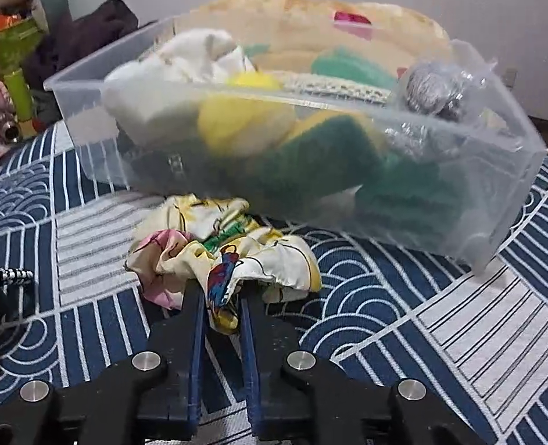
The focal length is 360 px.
The scene depth at pixel (509, 203) is 13.1 cm.
The depth of pixel (17, 341) is 12.7 cm.
Of the pair pixel (73, 85) and pixel (513, 162), the one farther out is pixel (73, 85).
From the camera, pixel (517, 97) is more distant than pixel (397, 173) by 128.5 cm.
From where the picture was taken, pixel (38, 127) is about 74.4 cm away.
